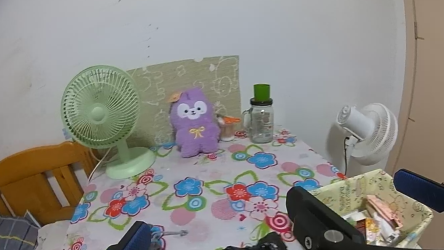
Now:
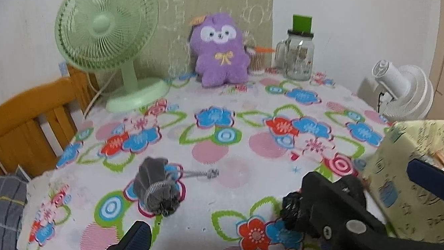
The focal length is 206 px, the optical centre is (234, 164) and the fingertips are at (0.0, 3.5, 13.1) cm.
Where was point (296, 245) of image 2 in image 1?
out of view
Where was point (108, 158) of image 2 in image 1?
[112, 219]
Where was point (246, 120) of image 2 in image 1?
[211, 189]
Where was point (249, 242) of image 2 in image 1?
out of view
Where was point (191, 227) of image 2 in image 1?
out of view
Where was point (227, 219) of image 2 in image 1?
out of view
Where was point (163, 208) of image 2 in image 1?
out of view
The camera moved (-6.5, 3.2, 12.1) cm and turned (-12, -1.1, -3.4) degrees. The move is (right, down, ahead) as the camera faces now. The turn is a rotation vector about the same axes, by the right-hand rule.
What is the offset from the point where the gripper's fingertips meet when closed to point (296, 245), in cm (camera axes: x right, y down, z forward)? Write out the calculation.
In image 1: out of view, so can't triangulate
Depth ≈ 18.9 cm
Right of the camera ≈ 6.3 cm
Down from the camera ≈ 8.1 cm
Offset = (right, down, depth) - fingertips = (6.3, 8.1, 18.9) - (0.0, 3.5, 13.1) = (6.3, 4.6, 5.8) cm
Between the fingers? no
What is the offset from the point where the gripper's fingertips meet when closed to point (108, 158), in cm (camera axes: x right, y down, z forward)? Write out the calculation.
In image 1: (112, 219)
Lens distortion: too large to triangulate
Depth ≈ 29.2 cm
Right of the camera ≈ -20.7 cm
Down from the camera ≈ -1.0 cm
Offset = (right, down, depth) - fingertips = (-20.7, -1.0, 29.2) - (0.0, 3.5, 13.1) = (-20.7, -4.5, 16.1) cm
Between the fingers? no
